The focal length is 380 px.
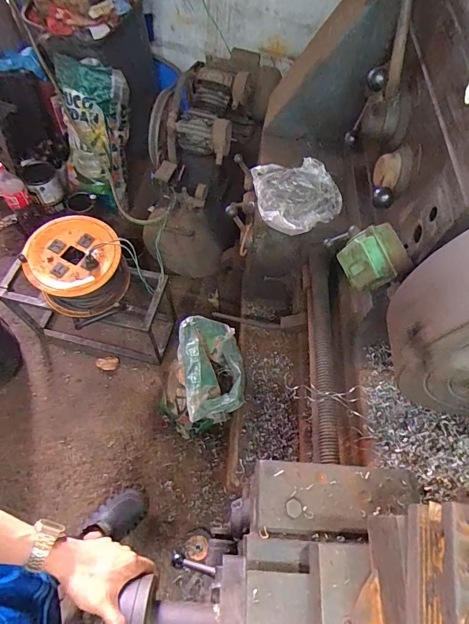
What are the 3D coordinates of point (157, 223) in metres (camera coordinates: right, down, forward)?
(-0.266, -0.304, 1.307)

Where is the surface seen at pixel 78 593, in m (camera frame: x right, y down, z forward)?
(-0.176, 0.319, 0.429)

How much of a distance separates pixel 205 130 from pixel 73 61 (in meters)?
0.646

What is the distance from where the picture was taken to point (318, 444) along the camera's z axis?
0.748 metres

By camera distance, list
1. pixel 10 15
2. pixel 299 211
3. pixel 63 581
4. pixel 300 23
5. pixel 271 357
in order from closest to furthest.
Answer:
pixel 63 581, pixel 299 211, pixel 271 357, pixel 10 15, pixel 300 23

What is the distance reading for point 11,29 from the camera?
4.403 ft

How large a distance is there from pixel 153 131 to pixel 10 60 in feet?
2.536

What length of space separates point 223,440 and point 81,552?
3.080ft

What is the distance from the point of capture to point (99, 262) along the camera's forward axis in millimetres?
1116

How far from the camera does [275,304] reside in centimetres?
119.3

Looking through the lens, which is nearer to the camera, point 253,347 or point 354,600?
point 354,600

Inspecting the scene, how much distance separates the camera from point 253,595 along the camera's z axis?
1.515 ft

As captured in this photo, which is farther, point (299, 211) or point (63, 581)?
point (299, 211)

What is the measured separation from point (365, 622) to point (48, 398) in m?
1.300

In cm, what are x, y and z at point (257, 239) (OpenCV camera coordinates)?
(5.9, -18.2, 95.3)

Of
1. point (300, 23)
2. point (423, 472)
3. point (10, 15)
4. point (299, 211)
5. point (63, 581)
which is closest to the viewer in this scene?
point (63, 581)

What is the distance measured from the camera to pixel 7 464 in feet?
4.257

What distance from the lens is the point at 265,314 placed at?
1.222m

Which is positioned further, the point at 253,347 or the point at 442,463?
the point at 253,347

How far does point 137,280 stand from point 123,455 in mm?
653

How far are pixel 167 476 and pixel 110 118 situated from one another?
1382 millimetres

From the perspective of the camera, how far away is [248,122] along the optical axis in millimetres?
1477

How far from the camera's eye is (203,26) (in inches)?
69.21
